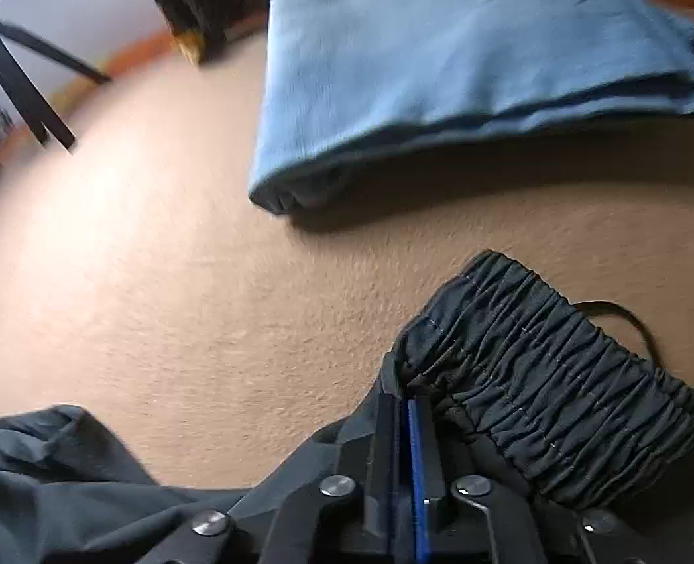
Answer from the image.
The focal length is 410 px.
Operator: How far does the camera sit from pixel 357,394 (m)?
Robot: About 0.18 metres
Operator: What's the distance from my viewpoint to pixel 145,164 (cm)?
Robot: About 28 centimetres
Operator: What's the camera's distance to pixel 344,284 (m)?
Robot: About 0.20 metres
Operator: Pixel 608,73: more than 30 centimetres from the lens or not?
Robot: Nope
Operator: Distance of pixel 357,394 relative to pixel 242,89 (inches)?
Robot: About 9 inches
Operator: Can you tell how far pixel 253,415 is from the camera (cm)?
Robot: About 19 centimetres
